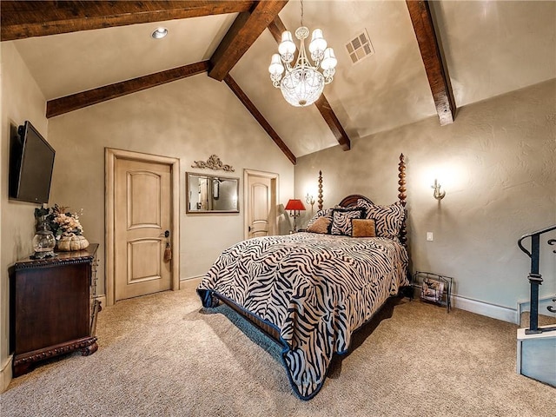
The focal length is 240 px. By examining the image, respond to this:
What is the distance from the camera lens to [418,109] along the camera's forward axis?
130 inches

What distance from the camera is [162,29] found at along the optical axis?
2535 mm

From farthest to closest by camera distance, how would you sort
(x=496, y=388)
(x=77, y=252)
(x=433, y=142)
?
(x=433, y=142)
(x=77, y=252)
(x=496, y=388)

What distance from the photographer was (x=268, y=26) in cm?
305

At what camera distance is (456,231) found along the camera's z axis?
3.05 metres

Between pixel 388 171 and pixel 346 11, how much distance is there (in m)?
2.22

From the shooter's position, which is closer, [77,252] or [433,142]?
[77,252]

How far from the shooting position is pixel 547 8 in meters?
2.06

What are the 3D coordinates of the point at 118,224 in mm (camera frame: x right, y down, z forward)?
(-2222, 224, 3285)

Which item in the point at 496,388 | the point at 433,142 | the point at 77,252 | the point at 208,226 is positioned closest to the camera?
the point at 496,388

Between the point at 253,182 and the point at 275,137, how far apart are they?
3.60 feet

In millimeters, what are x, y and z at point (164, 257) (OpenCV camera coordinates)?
(-1769, 766, 3678)

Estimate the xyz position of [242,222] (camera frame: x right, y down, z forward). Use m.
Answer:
(-0.68, 0.28, 4.57)

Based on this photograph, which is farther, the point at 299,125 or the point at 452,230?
the point at 299,125

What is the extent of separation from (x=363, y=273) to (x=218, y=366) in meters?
1.45

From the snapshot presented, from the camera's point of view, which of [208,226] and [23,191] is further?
[208,226]

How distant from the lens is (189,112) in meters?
3.90

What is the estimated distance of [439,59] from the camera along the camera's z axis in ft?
8.54

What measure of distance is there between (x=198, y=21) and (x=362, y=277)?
332 centimetres

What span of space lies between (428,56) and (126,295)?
4.86 meters

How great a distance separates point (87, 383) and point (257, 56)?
4.30m

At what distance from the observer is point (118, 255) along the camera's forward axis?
10.8ft

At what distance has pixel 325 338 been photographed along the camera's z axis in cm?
171
